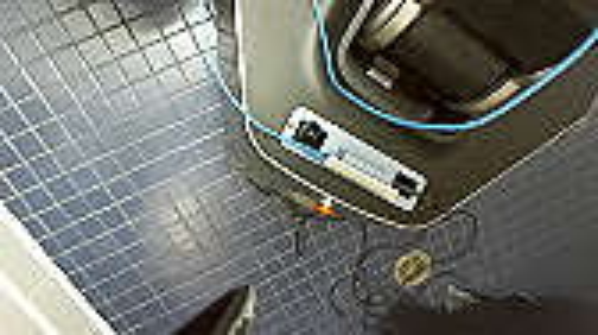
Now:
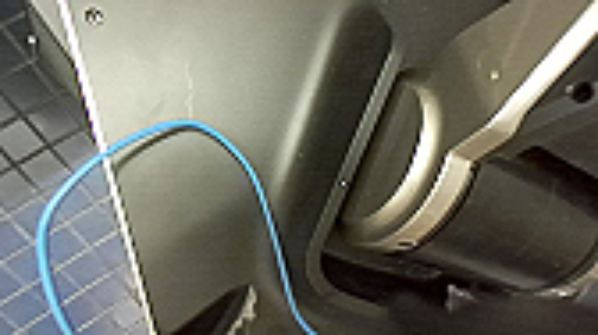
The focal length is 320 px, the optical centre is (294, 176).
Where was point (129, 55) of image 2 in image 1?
out of view
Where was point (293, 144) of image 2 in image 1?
out of view
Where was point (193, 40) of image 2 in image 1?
out of view
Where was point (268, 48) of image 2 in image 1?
out of view
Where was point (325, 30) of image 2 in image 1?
out of view
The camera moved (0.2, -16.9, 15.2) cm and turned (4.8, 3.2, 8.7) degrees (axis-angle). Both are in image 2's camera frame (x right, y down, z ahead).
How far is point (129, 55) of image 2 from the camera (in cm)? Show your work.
Match in image 1: out of view, so can't triangulate
Depth by eye: about 20.5 cm
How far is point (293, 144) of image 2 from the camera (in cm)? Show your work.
Match in image 1: out of view, so can't triangulate
Depth by eye: about 24.0 cm
